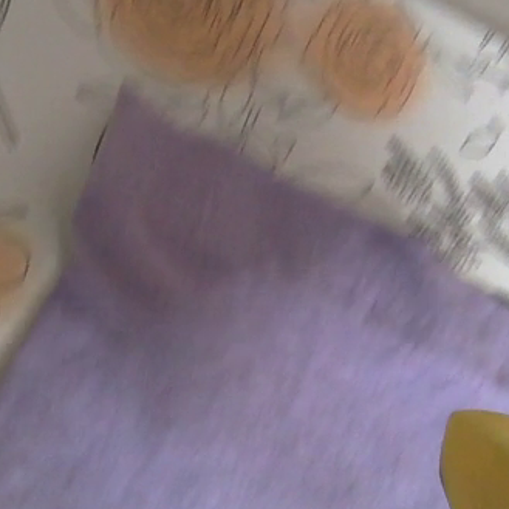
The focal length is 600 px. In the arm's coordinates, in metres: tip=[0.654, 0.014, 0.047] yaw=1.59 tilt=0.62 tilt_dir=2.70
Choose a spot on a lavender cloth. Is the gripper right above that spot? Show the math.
Lavender cloth: at (226, 398)
Spot straight below the gripper: (155, 413)
Gap right in the picture ~ 0.015 m
Gap up in the picture ~ 0.002 m
Picture right, in the arm's axes = (cos(yaw), sin(yaw)) = (cos(1.59), sin(1.59)) = (-0.019, 1.000)
Picture up, in the arm's axes = (-sin(yaw), cos(yaw)) = (-1.000, -0.019)
Move = gap right * picture right + gap up * picture up = 0.015 * (-0.019, 1.000) + 0.002 * (-1.000, -0.019) = (-0.002, 0.015) m
Target = tip + move = (0.654, 0.014) + (-0.002, 0.015) = (0.652, 0.029) m
Length of the move = sqrt((-0.002)**2 + 0.015**2) = 0.015 m
Lined up (within 0.02 m)? 0.015 < 0.02, so yes
